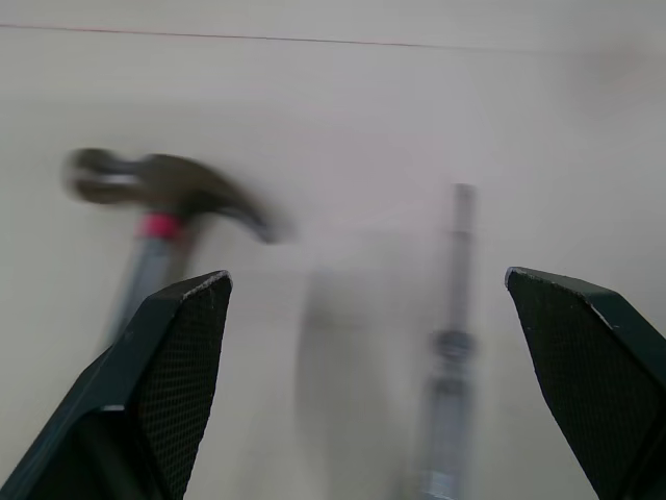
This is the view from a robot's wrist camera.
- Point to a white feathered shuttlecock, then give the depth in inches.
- I can't spot any white feathered shuttlecock.
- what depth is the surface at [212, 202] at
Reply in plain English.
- Around 5.2 inches.
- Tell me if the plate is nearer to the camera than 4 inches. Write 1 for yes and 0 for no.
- I can't tell, because I don't see any plate.
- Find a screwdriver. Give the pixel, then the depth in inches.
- [456, 313], 4.9 inches
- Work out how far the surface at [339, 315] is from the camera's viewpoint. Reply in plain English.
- It's roughly 4.9 inches from the lens.
